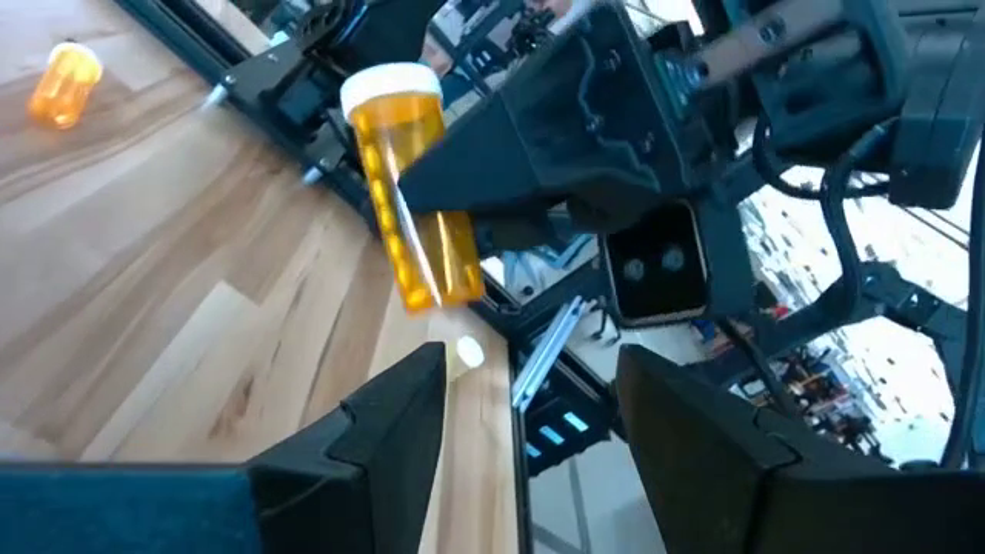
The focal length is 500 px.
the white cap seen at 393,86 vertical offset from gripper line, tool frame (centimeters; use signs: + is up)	5.9
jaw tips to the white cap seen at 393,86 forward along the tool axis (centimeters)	5.6
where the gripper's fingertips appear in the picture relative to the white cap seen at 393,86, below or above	below
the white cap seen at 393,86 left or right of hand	left
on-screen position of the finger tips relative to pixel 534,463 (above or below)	above
